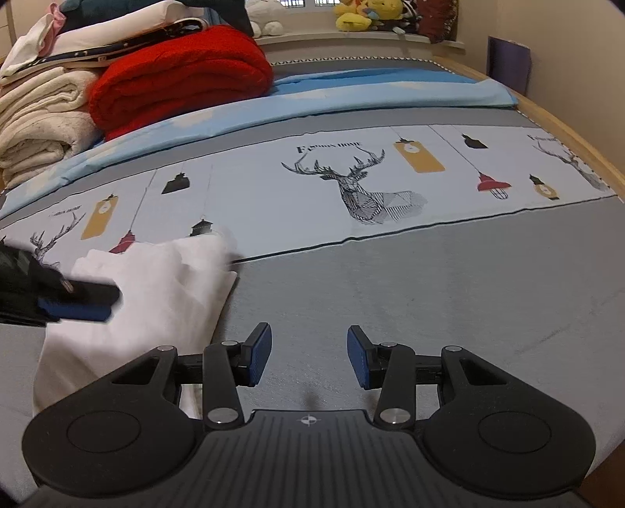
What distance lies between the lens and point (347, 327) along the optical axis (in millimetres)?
280

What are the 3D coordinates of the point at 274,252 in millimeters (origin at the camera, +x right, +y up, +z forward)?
(-42, 12, 355)

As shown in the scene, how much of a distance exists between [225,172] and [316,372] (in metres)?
0.392

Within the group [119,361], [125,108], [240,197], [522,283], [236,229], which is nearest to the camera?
[119,361]

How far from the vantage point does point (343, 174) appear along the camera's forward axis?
45.9cm

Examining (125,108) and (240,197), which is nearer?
(240,197)

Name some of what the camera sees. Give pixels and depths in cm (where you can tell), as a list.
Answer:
- rolled blanket (180, 78): 63.8 cm
- ledge (352, 35): 101.4 cm
- bed (390, 289): 30.5 cm
- folded garment (156, 296)

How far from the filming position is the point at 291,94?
703 millimetres

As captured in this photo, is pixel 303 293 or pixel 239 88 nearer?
pixel 303 293

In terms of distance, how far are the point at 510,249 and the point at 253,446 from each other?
15.78 inches

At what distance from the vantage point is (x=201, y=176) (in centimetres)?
49.9

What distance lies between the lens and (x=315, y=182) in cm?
44.8

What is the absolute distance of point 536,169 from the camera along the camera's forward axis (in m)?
0.458

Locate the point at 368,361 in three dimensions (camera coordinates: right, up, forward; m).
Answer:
(0.020, -0.033, 0.092)

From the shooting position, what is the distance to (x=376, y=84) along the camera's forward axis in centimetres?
70.0

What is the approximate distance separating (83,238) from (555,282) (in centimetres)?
75.6

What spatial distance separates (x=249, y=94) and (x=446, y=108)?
56.4cm

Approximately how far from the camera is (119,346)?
22.4 centimetres
